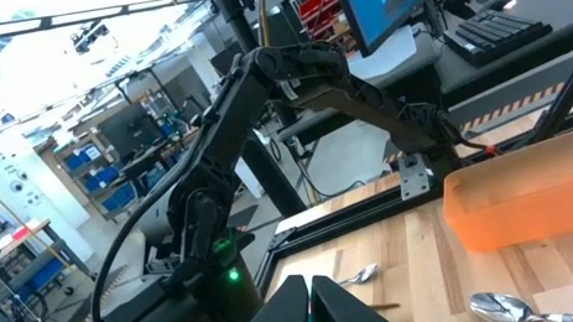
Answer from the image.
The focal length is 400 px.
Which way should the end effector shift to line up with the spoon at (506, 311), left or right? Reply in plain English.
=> Right!
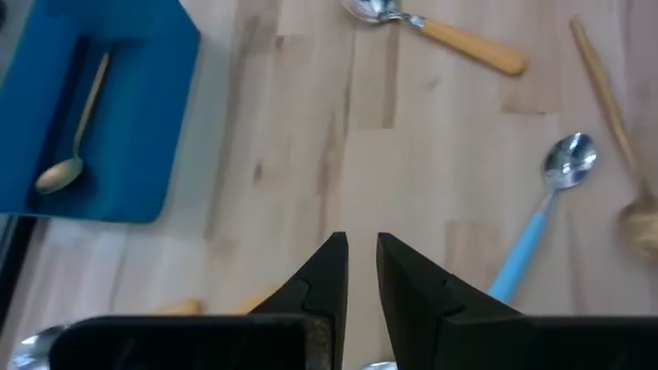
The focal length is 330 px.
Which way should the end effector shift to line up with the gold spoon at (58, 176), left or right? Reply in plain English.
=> Left!
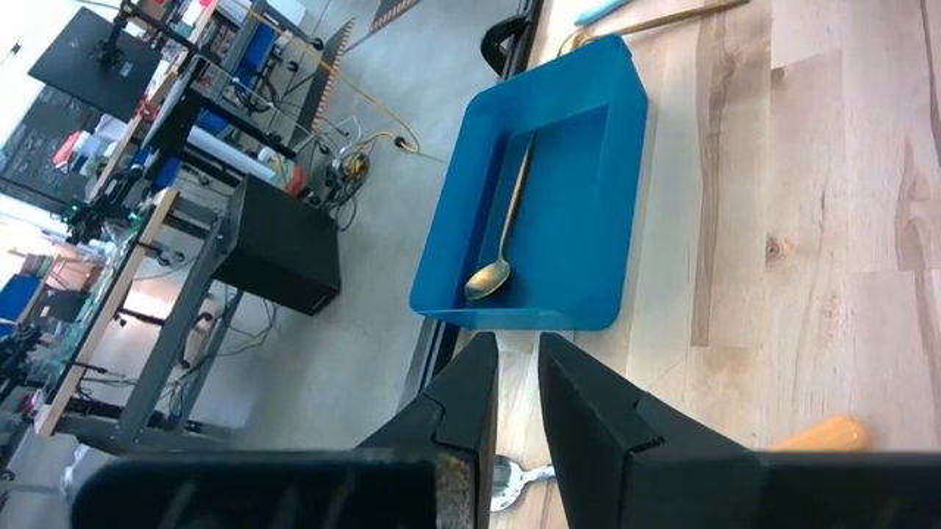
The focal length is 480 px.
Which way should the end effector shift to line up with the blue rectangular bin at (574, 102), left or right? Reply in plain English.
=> Right!
